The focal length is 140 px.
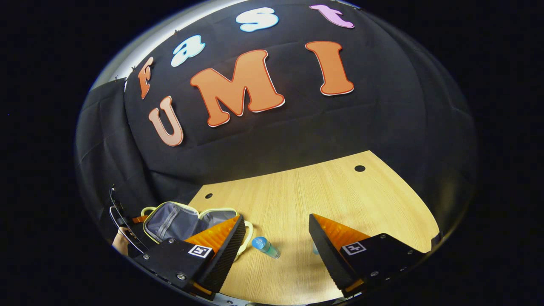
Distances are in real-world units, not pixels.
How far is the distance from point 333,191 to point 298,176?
19.5cm

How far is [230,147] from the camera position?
0.64 metres

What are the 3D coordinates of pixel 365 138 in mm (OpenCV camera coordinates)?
(443, -98, 536)

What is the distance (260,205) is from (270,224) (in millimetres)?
119

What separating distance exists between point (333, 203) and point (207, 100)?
68.8 cm

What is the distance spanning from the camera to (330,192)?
1.519 ft

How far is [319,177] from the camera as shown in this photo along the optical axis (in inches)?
22.12

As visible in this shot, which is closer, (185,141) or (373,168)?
(373,168)

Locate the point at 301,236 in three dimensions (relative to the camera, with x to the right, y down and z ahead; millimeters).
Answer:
(88, 271, 339)

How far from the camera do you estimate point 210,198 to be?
2.257 feet

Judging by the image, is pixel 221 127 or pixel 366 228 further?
pixel 221 127

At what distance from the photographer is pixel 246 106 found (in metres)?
0.52

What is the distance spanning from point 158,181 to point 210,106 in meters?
0.77

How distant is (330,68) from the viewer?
0.39 metres

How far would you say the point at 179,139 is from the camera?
24.60 inches

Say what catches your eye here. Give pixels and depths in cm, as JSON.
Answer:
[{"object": "bottle", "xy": [265, 247], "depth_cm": 24.2}, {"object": "tabletop", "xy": [322, 187], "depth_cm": 50.3}]

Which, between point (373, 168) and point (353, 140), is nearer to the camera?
point (373, 168)

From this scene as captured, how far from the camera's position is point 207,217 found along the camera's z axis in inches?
19.36
